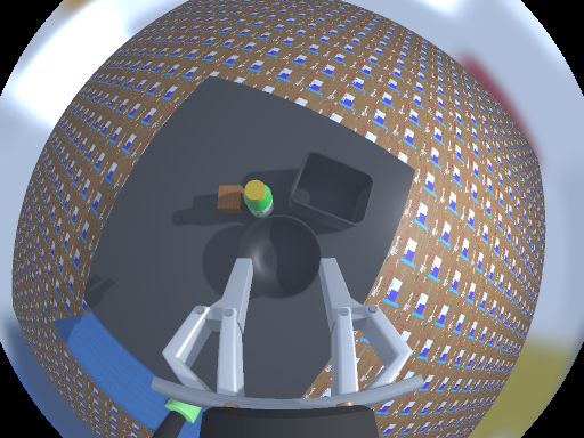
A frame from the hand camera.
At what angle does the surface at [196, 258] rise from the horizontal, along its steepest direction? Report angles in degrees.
0
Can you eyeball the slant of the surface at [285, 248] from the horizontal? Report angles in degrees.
1
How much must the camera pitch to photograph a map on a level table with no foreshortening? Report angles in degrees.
10
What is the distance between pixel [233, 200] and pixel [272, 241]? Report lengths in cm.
10
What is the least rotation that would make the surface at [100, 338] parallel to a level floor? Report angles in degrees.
90
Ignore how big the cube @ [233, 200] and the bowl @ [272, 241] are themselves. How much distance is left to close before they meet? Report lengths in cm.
4
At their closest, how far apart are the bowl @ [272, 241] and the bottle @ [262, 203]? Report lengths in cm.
1
